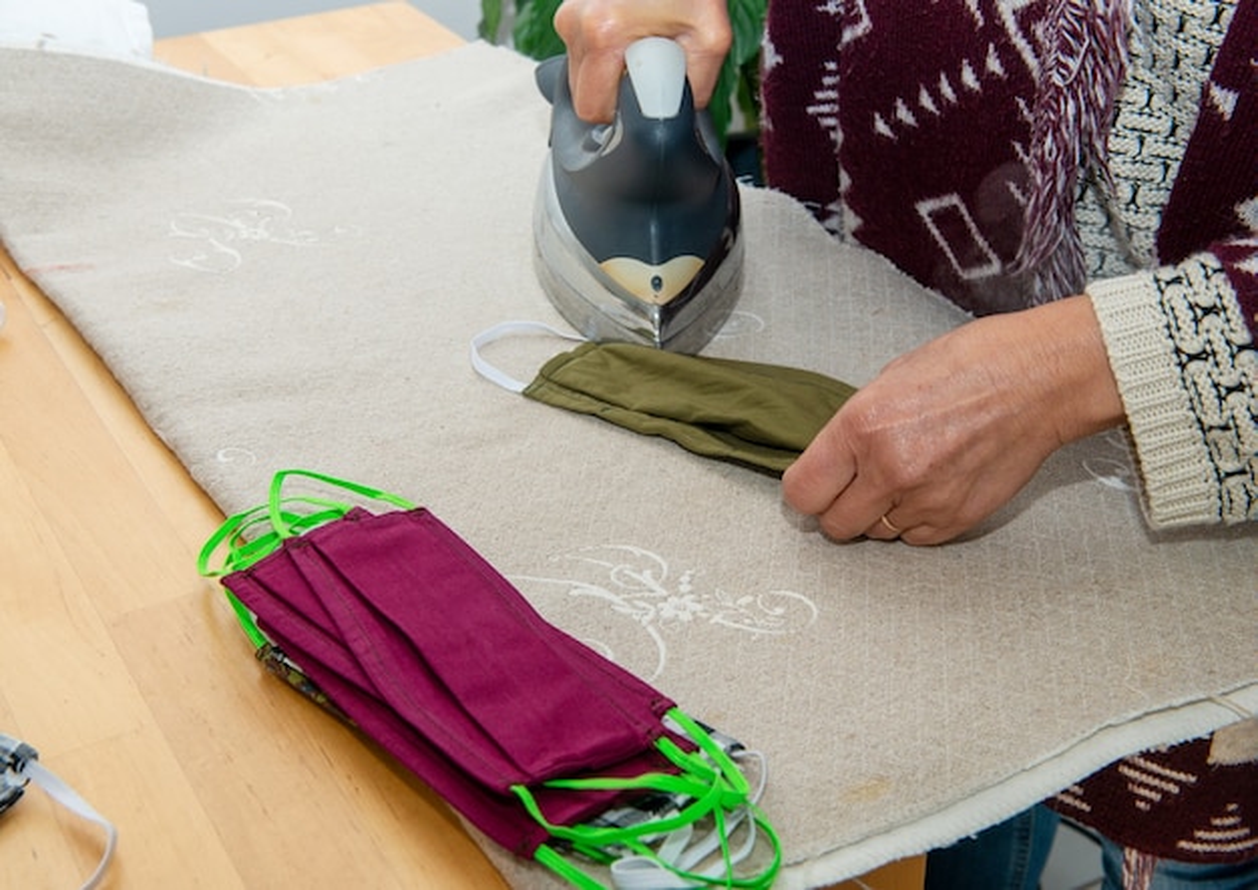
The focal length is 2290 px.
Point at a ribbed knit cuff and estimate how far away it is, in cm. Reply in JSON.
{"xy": [1156, 402], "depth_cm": 100.0}
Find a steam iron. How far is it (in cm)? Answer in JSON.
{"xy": [638, 211], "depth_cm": 116.4}
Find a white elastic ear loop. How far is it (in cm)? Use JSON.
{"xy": [507, 332], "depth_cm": 121.9}
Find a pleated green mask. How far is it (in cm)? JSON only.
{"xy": [690, 400], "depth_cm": 114.4}
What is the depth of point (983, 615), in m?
1.02
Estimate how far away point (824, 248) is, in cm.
131.8
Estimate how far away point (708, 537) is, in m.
1.06
